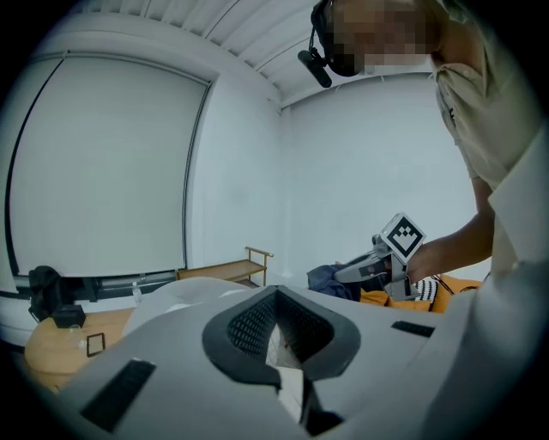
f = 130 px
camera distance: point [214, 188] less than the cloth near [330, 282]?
No.

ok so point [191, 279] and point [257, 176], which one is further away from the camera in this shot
point [257, 176]

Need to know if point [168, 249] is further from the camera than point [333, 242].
No.

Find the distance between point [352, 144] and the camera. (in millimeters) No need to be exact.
1089

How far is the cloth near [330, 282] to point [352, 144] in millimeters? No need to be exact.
1392

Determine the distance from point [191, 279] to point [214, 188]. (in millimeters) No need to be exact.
789

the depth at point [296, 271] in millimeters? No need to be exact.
1532

